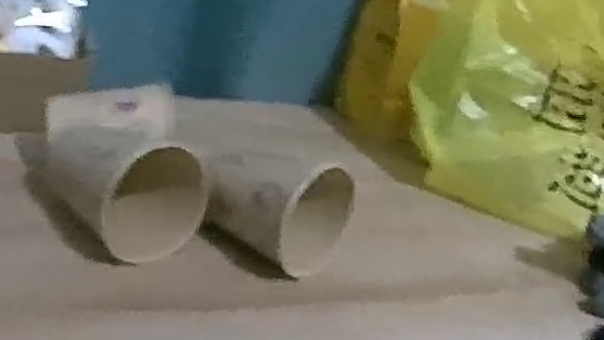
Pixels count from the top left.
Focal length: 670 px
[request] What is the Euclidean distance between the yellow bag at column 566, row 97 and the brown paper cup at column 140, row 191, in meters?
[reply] 0.393 meters.
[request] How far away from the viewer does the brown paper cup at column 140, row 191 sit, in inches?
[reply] 16.2 inches.
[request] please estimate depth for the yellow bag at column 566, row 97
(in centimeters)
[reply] 53.0 centimeters.
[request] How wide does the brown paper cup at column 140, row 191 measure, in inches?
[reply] 3.6 inches.
